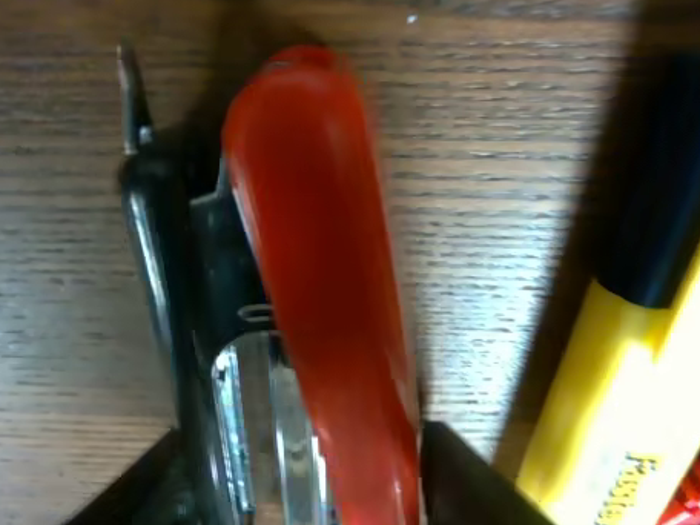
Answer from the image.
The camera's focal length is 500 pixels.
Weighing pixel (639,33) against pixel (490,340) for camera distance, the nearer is pixel (639,33).
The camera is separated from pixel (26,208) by 7.7 cm.
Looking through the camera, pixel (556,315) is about 9.1 cm away.
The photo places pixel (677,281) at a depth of 7.1 cm.
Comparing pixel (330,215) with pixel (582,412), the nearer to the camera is pixel (330,215).
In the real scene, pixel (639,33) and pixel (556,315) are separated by 4.6 cm, point to point.
